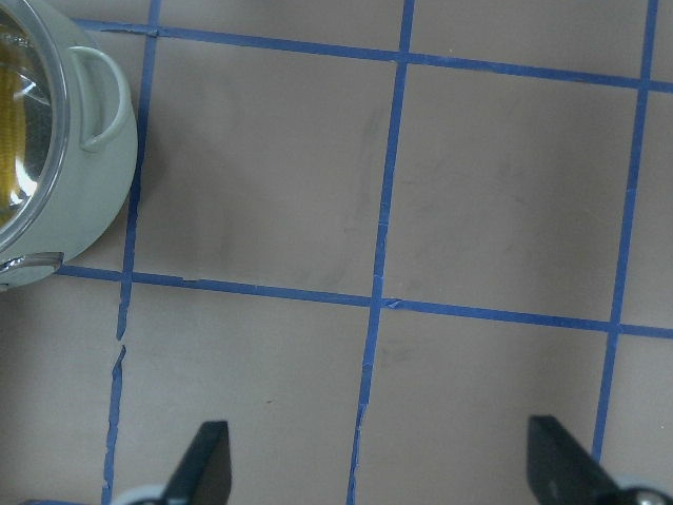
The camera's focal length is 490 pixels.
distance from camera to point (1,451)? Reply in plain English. Roughly 19.1 in from the viewpoint.
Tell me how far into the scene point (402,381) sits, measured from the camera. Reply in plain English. I'd say 19.0 in.
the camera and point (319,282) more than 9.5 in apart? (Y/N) Y
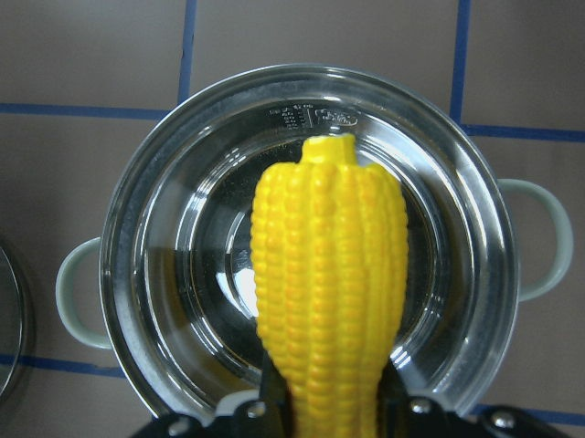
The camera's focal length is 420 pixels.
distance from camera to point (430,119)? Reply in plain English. Roughly 9.5 in from the viewpoint.
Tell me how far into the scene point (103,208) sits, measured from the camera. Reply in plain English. I'd say 15.3 in.
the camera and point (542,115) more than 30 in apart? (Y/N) N
